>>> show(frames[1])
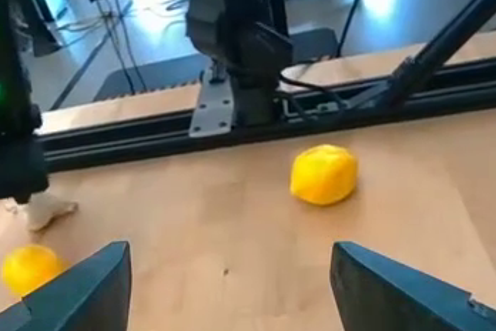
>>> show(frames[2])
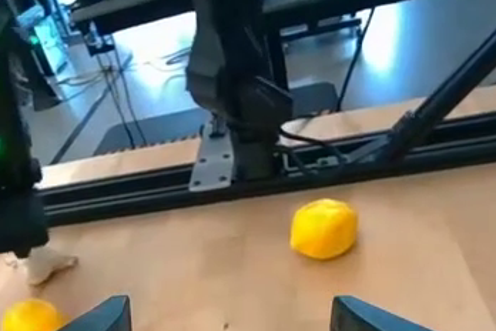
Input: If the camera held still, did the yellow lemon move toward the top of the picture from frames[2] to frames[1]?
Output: Yes
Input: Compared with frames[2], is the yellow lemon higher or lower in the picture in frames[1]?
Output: Higher
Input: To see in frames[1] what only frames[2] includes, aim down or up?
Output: Up
